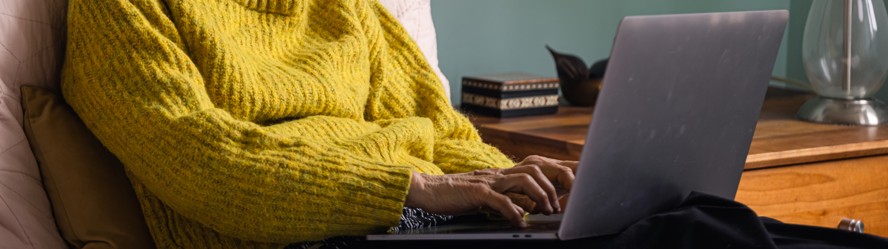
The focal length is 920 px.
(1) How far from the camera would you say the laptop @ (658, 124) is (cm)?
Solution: about 80.3 cm
